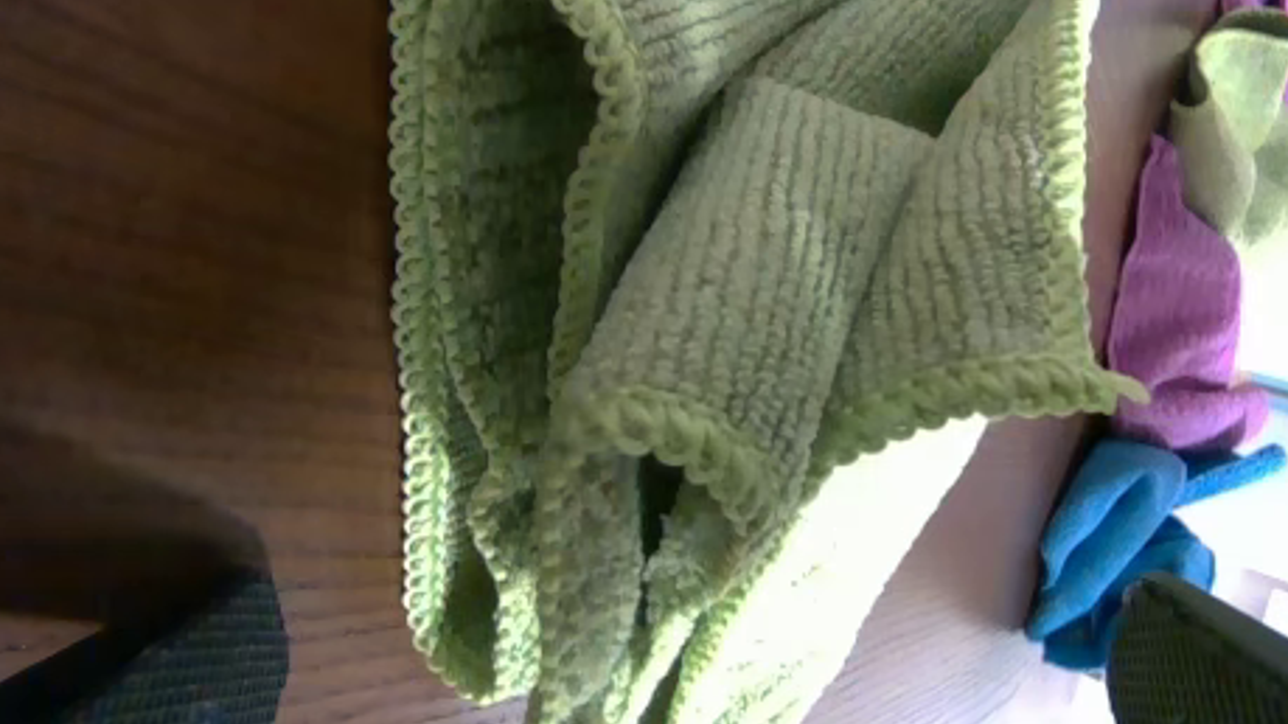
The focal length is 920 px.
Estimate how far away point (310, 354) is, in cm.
9.7
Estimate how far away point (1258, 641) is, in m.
0.07
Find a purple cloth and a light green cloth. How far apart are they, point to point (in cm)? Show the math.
Purple cloth: pixel (1174, 329), depth ≈ 48.5 cm
Light green cloth: pixel (1250, 166), depth ≈ 47.2 cm
Difference across the image ≈ 9.2 cm
Depth difference = 48.5 - 47.2 = 1.3 cm
Straight-line distance = √(difference across the image² + depth difference²) = √(9.2² + 1.3²) = 9.3 cm
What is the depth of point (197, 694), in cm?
8.1
